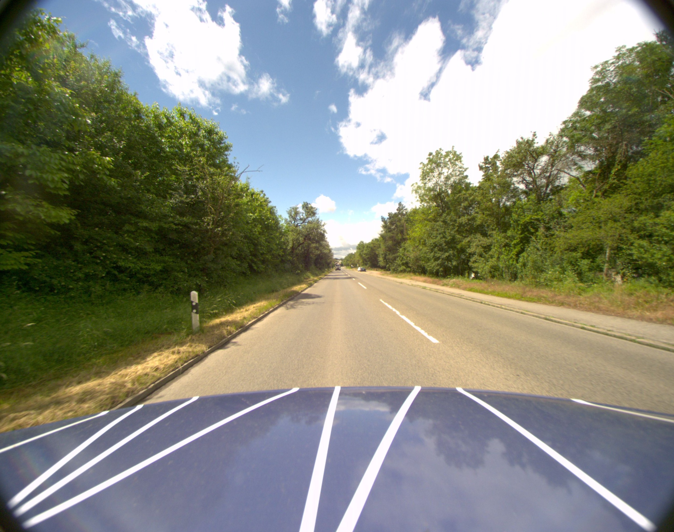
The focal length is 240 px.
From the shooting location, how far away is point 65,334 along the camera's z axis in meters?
4.39

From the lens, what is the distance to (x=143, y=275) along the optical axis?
807cm

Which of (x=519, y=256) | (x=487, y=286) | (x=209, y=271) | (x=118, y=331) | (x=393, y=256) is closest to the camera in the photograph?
(x=118, y=331)

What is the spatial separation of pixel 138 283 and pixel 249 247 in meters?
8.97

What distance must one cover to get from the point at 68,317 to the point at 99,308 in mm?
888

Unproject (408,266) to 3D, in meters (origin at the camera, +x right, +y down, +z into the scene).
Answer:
(10.50, -0.35, 35.28)

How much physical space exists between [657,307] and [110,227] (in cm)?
1650

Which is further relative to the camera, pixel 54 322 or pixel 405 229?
pixel 405 229

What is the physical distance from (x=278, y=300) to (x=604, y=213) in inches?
642

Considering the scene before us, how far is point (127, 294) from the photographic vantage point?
26.6ft

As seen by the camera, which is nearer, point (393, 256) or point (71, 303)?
point (71, 303)

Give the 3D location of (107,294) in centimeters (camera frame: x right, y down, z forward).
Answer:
(-693, 78, 711)

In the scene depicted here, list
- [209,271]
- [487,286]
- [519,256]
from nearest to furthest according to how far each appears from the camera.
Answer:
[209,271] < [487,286] < [519,256]

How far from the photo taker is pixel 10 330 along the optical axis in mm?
4273

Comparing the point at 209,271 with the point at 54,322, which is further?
the point at 209,271

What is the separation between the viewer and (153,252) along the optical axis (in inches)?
406

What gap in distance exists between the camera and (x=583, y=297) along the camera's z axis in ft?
28.1

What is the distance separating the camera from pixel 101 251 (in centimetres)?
714

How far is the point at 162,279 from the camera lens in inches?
351

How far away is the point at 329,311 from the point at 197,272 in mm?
5851

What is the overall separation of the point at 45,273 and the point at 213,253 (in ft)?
17.4

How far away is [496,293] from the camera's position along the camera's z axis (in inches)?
492

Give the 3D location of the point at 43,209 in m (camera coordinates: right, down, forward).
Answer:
(-7.64, -1.53, 6.13)
